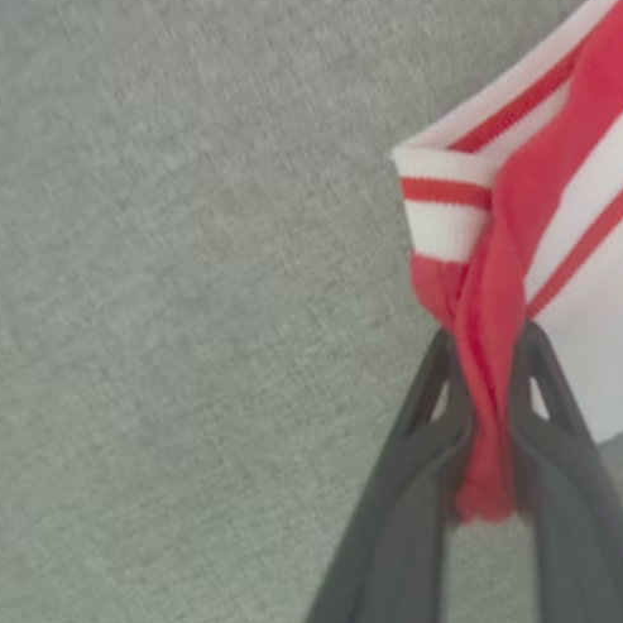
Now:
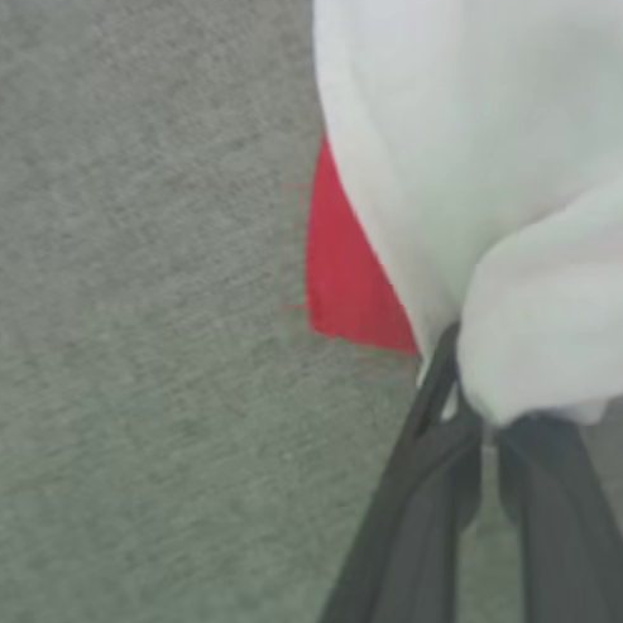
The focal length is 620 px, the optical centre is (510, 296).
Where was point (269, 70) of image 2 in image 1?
[393, 271]
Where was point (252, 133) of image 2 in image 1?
[384, 316]
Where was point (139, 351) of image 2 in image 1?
[320, 467]
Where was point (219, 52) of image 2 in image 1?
[356, 260]
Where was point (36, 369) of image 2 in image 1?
[249, 481]
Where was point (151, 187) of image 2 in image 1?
[318, 356]
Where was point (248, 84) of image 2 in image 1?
[379, 281]
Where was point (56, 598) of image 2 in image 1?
out of view
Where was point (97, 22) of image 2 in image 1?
[268, 241]
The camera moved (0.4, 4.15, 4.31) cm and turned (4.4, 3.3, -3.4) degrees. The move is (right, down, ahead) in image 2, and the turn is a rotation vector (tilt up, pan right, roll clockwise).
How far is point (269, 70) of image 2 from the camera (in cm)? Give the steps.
Match in image 1: (393, 271)
Lens distortion: small
With the camera's turn undone = (393, 271) rotated by (-4.4, -3.3, 3.4) degrees = (356, 311)
Shift in y = 311 - 70 = 241 px
Pixels from centre = 311 - 296 = 15 px
Depth = (focal length × move down - pixels from centre × move ahead) / shift = (620 × 4.15 - 15 × 4.31) / 241 = (2573 - 64.65) / 241 = 2508.35 / 241 = 10.4 cm
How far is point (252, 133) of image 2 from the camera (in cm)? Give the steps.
Match in image 1: (384, 316)
Lens distortion: small
With the camera's turn undone = (384, 316) rotated by (-4.4, -3.3, 3.4) degrees = (343, 356)
Shift in y = 356 - 133 = 223 px
Pixels from centre = 356 - 296 = 60 px
Depth = (focal length × move down - pixels from centre × move ahead) / shift = (620 × 4.15 - 60 × 4.31) / 223 = (2573 - 258.6) / 223 = 2314.4 / 223 = 10.4 cm
